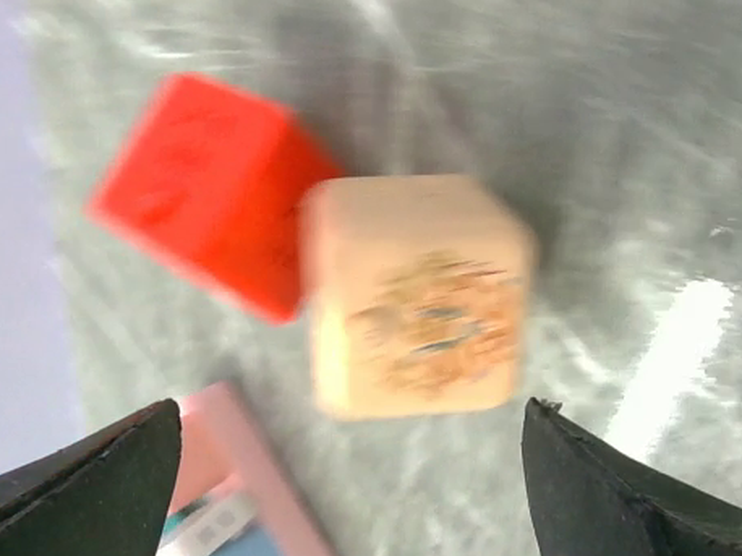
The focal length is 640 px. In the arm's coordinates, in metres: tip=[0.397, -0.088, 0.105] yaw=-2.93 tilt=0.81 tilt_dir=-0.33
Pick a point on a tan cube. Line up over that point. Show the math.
Tan cube: pixel (417, 261)
Where the gripper would land: (445, 359)
Gap right in the image ≈ -0.006 m
Gap up in the image ≈ 0.028 m
Image right, in the arm's axes = (cos(yaw), sin(yaw)) = (cos(-2.93), sin(-2.93)) = (-0.978, -0.210)
Image up, in the arm's axes = (-sin(yaw), cos(yaw)) = (0.210, -0.978)
Move = gap right × image right + gap up × image up = -0.006 × (-0.978, -0.210) + 0.028 × (0.210, -0.978) = (0.012, -0.026) m
New position = tip + move = (0.397, -0.088) + (0.012, -0.026) = (0.409, -0.114) m
Length of the move = √(0.012² + (-0.026)²) = 0.029 m
Already lined up (within 0.02 m)? 0.029 ≥ 0.02, so no
